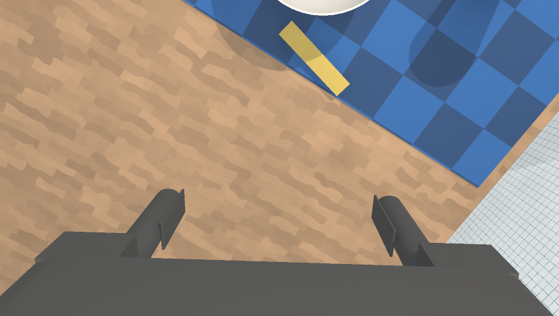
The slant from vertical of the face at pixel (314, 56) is 90 degrees.
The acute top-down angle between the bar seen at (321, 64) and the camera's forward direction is 47 degrees.
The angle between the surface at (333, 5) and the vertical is 25 degrees.
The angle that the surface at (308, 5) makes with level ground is 64 degrees.
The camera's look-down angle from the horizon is 72 degrees.
